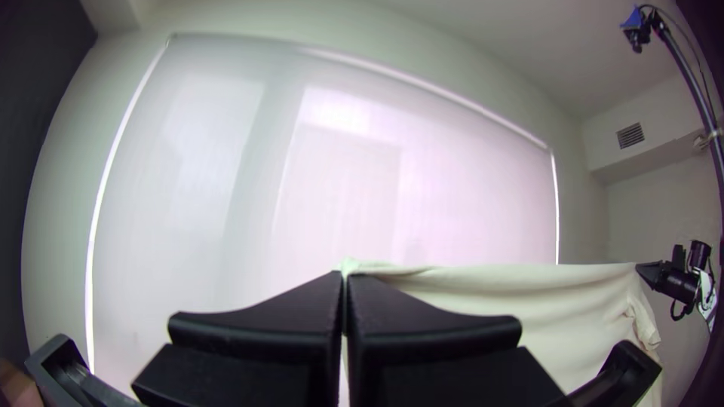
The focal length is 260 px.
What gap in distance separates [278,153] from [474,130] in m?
0.68

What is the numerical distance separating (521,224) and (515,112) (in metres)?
0.53

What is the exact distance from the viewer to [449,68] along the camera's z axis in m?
0.89

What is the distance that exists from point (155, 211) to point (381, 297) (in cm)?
69.1

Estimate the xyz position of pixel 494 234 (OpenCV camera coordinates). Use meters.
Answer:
(0.501, 0.092, 0.774)

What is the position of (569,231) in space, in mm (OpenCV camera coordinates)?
(1089, 119, 916)

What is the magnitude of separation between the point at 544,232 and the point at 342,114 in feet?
3.04

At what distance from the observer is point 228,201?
59.9 centimetres

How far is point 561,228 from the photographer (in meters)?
0.90

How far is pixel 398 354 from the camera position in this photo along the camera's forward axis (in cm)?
3.8

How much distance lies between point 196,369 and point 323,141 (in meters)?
0.69

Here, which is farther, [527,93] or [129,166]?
[527,93]

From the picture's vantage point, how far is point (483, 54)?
985mm

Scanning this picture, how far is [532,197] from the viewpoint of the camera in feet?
2.83

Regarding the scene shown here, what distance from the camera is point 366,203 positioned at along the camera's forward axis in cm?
68.3

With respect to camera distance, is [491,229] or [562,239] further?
[562,239]

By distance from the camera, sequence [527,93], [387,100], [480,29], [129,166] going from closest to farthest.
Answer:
[129,166] → [387,100] → [480,29] → [527,93]

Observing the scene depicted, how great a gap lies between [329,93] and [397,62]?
0.31 metres

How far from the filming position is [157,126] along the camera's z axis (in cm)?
57.8

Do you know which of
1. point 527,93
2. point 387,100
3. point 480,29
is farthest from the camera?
point 527,93

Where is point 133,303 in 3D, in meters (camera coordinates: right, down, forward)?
(-0.562, 0.258, 0.485)

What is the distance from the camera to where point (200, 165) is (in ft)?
1.95

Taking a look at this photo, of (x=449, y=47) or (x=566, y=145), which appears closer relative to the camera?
(x=449, y=47)
